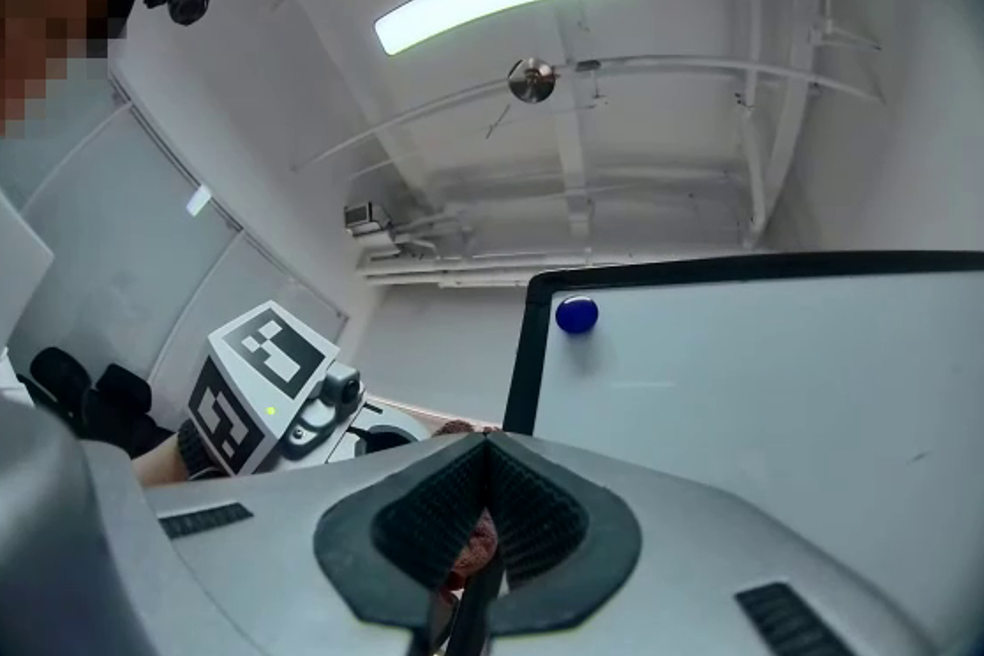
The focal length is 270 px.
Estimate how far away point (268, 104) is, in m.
1.42
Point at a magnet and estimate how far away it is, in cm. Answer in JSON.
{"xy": [575, 318], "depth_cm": 17.8}
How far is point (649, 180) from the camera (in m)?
1.82
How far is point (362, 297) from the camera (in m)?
2.51
